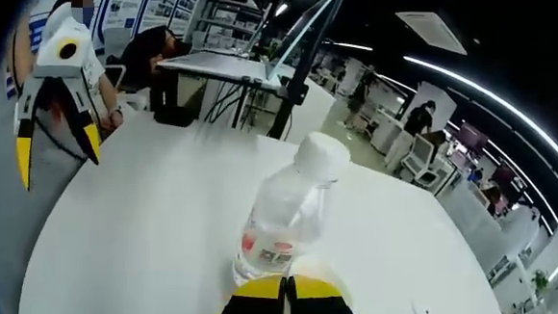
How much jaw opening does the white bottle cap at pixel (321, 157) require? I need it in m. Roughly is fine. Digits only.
0.03
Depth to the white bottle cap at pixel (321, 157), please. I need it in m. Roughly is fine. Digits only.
0.12
